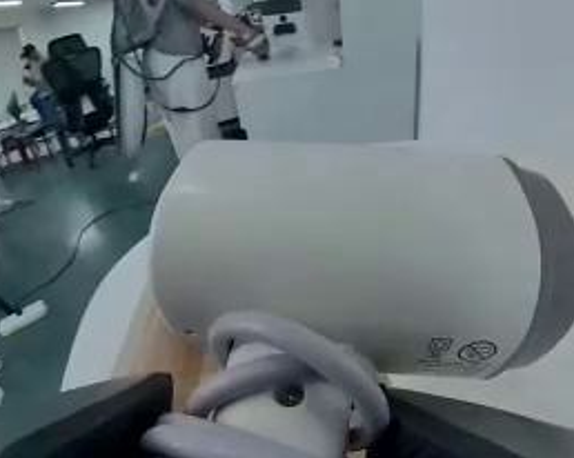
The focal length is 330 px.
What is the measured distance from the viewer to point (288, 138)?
1.11 metres

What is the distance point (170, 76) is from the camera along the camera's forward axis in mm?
1210

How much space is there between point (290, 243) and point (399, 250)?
0.082ft

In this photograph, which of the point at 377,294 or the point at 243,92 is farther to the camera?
the point at 243,92

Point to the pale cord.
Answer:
(254,452)

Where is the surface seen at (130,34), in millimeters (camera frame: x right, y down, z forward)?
(-592, -737, 1081)

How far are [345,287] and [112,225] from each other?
210.5cm

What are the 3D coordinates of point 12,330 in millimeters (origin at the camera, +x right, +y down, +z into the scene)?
(-1239, 477, 1234)

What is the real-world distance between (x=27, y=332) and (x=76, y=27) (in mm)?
4443

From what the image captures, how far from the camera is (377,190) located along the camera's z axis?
80mm

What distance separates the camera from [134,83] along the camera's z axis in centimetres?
121.8

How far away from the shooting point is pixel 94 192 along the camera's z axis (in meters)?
2.31

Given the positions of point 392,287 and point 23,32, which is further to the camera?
point 23,32

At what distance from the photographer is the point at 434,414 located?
2.61 inches

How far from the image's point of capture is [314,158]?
0.289 feet

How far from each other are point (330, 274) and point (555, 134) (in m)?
0.62

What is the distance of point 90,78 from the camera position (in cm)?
232.1

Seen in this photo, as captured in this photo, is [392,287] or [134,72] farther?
[134,72]

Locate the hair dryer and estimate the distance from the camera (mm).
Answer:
(350, 256), 76 mm
